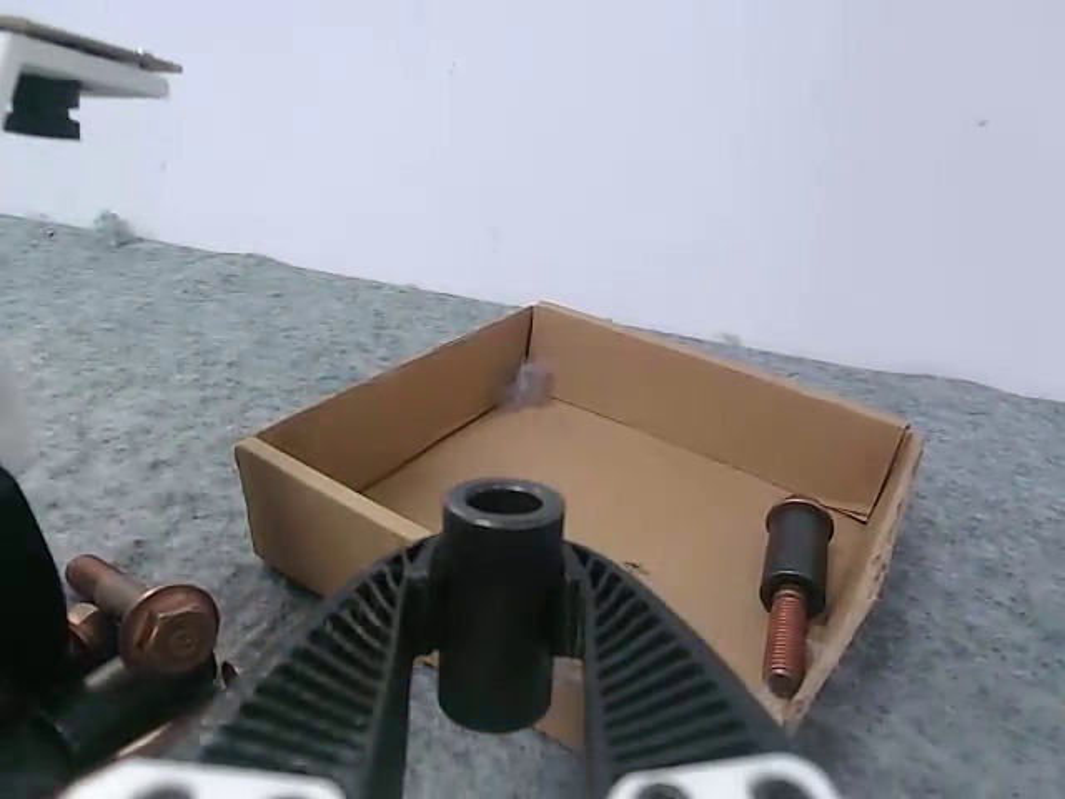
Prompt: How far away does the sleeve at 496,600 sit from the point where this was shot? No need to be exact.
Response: 112 millimetres

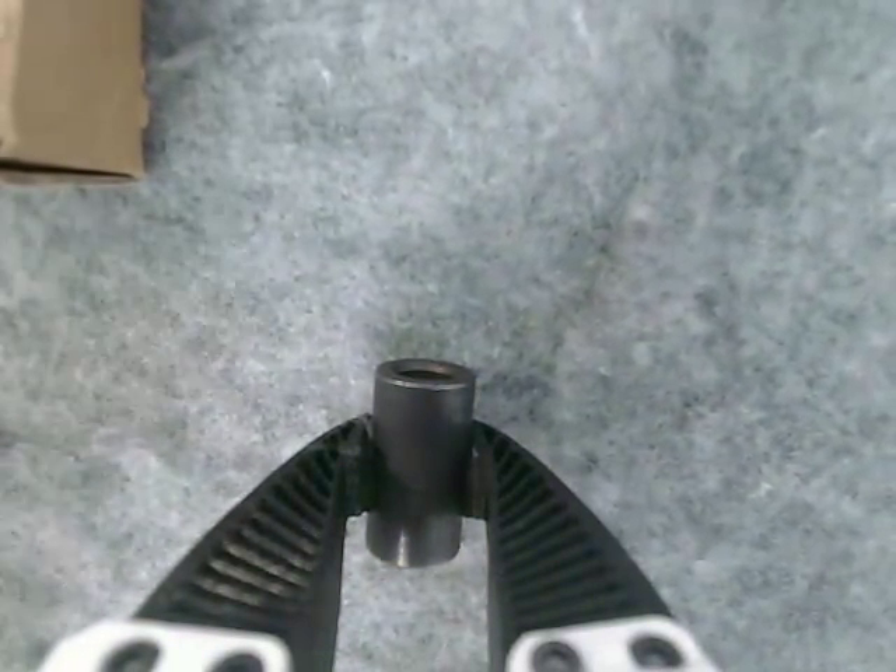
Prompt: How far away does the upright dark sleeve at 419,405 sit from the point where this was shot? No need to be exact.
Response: 111 millimetres

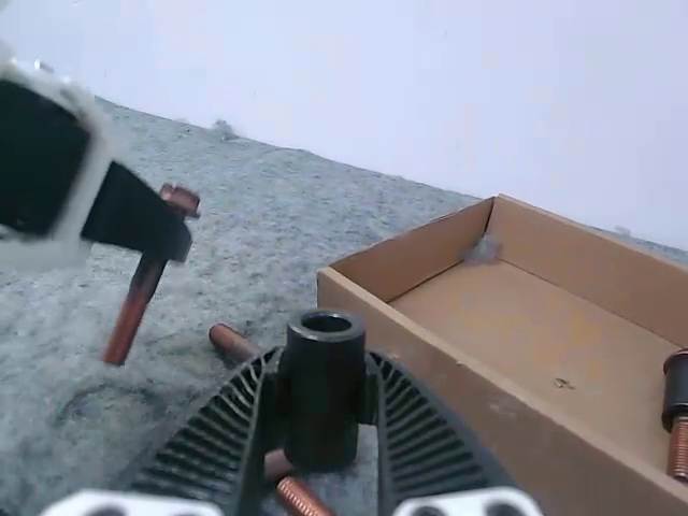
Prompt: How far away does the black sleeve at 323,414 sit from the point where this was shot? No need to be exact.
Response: 115 millimetres

